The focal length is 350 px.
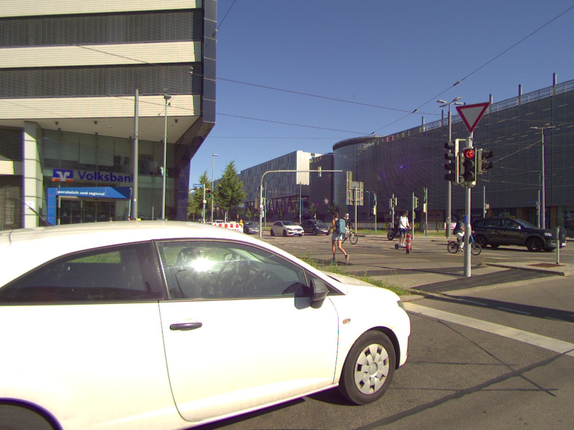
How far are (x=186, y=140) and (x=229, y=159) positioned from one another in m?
5.04

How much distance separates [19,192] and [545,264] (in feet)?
116

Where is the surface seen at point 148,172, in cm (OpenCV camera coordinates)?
(-1285, -379, 3292)

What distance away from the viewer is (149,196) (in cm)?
3747

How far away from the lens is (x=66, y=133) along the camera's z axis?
30276mm

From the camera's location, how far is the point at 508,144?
62808mm

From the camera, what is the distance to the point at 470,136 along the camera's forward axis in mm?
9235

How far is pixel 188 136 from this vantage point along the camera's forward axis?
32228mm

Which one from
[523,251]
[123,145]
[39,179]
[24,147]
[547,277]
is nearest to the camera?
[547,277]

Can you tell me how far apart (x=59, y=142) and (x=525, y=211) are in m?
70.1

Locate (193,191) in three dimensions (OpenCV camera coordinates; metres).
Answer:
(-11.79, -2.84, 44.61)

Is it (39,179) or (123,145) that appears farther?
(123,145)

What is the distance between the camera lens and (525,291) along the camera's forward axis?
23.1 feet

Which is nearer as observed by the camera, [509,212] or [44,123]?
[44,123]

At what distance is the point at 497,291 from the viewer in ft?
23.0

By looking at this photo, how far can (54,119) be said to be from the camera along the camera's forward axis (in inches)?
1062

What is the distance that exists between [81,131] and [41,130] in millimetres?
2889

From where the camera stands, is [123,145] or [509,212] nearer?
[123,145]

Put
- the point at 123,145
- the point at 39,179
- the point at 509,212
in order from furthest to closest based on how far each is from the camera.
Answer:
the point at 509,212
the point at 123,145
the point at 39,179

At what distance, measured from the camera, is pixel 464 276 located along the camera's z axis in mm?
8712

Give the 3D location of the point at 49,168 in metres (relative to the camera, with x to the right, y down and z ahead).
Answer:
(-19.80, -3.74, 29.63)

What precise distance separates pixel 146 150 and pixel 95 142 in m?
4.20

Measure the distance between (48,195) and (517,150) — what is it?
225ft
